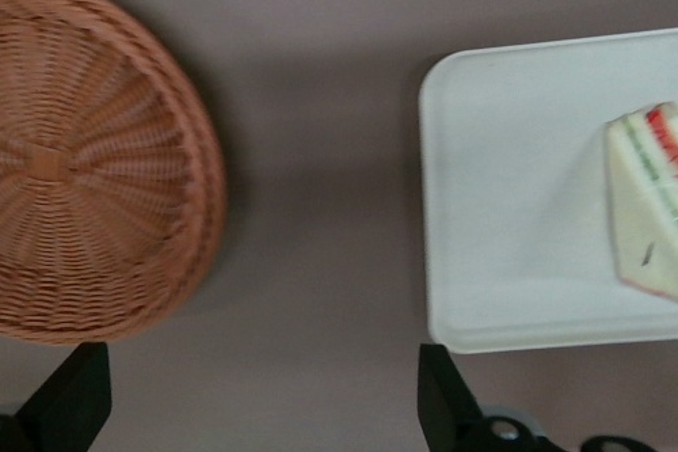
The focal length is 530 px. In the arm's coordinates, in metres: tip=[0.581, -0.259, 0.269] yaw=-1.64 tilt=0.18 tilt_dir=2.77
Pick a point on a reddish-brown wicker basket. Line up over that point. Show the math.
Reddish-brown wicker basket: at (33, 148)
Going straight down, the gripper lands at: (307, 136)
Error right in the image: about -0.217 m
Error up in the image: about -0.007 m
Image right, in the arm's axes = (cos(yaw), sin(yaw)) = (cos(-1.64), sin(-1.64)) = (-0.069, -0.998)
Image up, in the arm's axes = (-sin(yaw), cos(yaw)) = (0.998, -0.069)
Move = error right * image right + error up * image up = -0.217 * (-0.069, -0.998) + (-0.007) * (0.998, -0.069) = (0.008, 0.217) m
Target = tip + move = (0.581, -0.259) + (0.008, 0.217) = (0.589, -0.042) m
Length of the move = sqrt(0.008^2 + 0.217^2) = 0.217 m
Lined up already (within 0.02 m)? 0.217 >= 0.02, so no
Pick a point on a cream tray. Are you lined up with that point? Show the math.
Cream tray: at (507, 204)
Going straight down, the gripper lands at: (307, 136)
Error right in the image: about 0.162 m
Error up in the image: about -0.056 m
Image right, in the arm's axes = (cos(yaw), sin(yaw)) = (cos(-1.64), sin(-1.64)) = (-0.069, -0.998)
Image up, in the arm's axes = (-sin(yaw), cos(yaw)) = (0.998, -0.069)
Move = error right * image right + error up * image up = 0.162 * (-0.069, -0.998) + (-0.056) * (0.998, -0.069) = (-0.067, -0.158) m
Target = tip + move = (0.581, -0.259) + (-0.067, -0.158) = (0.514, -0.417) m
Length of the move = sqrt((-0.067)^2 + (-0.158)^2) = 0.172 m
Lined up (within 0.02 m)? 0.172 >= 0.02, so no
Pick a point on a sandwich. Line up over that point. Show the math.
Sandwich: at (669, 209)
Going straight down, the gripper lands at: (307, 136)
Error right in the image: about 0.253 m
Error up in the image: about -0.037 m
Image right, in the arm's axes = (cos(yaw), sin(yaw)) = (cos(-1.64), sin(-1.64)) = (-0.069, -0.998)
Image up, in the arm's axes = (-sin(yaw), cos(yaw)) = (0.998, -0.069)
Move = error right * image right + error up * image up = 0.253 * (-0.069, -0.998) + (-0.037) * (0.998, -0.069) = (-0.054, -0.250) m
Target = tip + move = (0.581, -0.259) + (-0.054, -0.250) = (0.527, -0.509) m
Length of the move = sqrt((-0.054)^2 + (-0.250)^2) = 0.256 m
Lined up already (within 0.02 m)? 0.256 >= 0.02, so no
